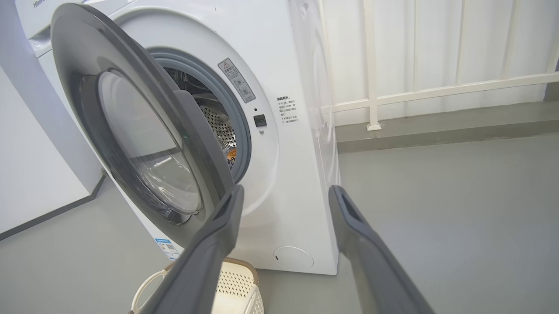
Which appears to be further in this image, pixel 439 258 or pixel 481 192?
pixel 481 192

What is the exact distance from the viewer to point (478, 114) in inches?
40.25

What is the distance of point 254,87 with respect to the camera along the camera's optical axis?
0.370 meters

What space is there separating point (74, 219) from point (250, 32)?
5.219 ft

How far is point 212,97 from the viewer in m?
0.431

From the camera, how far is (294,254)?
52.0 cm

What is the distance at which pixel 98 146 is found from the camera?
46.5cm

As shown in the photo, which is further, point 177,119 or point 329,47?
point 329,47

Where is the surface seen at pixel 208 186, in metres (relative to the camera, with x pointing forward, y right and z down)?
(0.255, -0.085, 0.037)

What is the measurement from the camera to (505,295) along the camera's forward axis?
40.9 centimetres

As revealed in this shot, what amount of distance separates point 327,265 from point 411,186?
50.4cm

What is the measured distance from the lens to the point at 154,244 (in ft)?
2.778

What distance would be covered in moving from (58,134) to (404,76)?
6.430ft

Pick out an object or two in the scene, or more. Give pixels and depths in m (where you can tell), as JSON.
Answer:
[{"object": "grey gasket", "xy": [243, 131], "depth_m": 0.414}, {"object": "steel drum", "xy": [216, 126]}, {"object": "white railing", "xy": [371, 65], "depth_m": 0.974}]

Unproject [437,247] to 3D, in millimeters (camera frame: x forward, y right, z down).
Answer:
(553, 418, 243)

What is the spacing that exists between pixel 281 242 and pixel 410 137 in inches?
34.72

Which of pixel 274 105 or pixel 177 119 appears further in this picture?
pixel 274 105

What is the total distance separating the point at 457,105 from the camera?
3.502 ft
